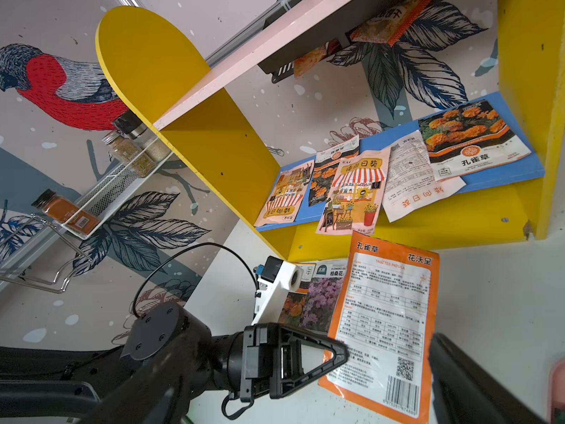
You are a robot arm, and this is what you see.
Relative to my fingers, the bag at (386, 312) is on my right.
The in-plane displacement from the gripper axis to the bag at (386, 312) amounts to 0.087 m to the right and 0.130 m down.
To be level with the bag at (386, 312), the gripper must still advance 0.132 m.
